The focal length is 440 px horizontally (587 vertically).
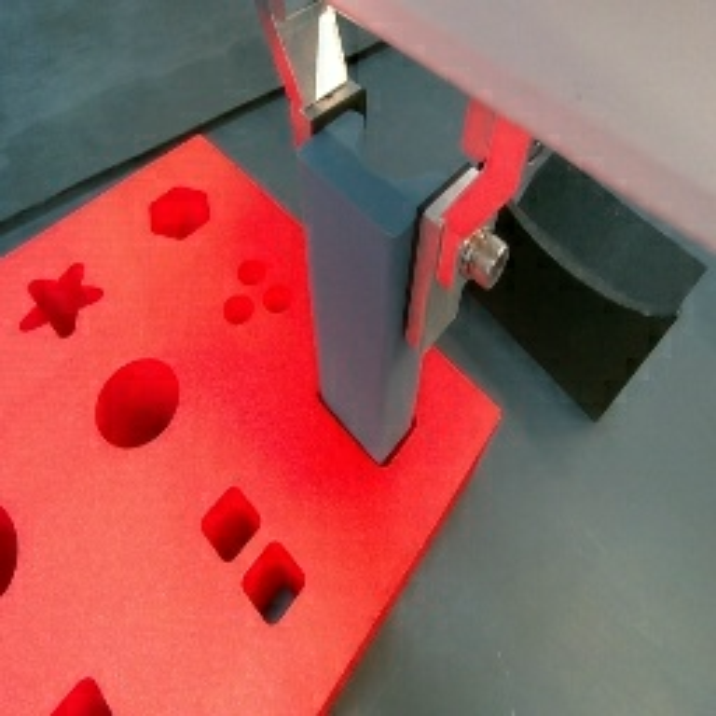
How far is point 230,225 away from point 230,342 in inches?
2.49

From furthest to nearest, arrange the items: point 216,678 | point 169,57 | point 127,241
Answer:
point 169,57
point 127,241
point 216,678

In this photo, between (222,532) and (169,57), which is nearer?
(222,532)

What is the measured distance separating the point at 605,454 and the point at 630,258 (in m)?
0.11

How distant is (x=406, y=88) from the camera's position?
1.368 feet

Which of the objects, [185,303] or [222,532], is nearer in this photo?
[222,532]

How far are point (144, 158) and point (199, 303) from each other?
18.0 cm

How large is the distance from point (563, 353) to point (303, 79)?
20.4 centimetres

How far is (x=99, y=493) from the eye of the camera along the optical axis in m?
0.17

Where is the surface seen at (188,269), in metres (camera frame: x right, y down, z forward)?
(-0.084, -0.036, 0.229)

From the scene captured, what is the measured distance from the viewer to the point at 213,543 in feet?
0.59

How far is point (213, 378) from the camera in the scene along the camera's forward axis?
7.86 inches

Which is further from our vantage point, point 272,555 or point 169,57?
point 169,57

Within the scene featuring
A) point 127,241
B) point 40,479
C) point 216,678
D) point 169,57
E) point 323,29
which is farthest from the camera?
point 169,57

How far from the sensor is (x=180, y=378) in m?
0.20

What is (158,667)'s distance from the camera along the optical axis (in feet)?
0.48

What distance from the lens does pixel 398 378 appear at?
0.500 ft

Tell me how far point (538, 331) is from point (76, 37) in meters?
0.35

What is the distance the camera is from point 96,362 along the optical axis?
200mm

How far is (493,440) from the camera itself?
251 mm

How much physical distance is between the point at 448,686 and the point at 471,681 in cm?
1.1

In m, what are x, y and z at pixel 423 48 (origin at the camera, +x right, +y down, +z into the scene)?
(0.013, -0.042, 0.079)

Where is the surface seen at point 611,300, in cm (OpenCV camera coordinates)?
(13.4, -2.3, 22.3)
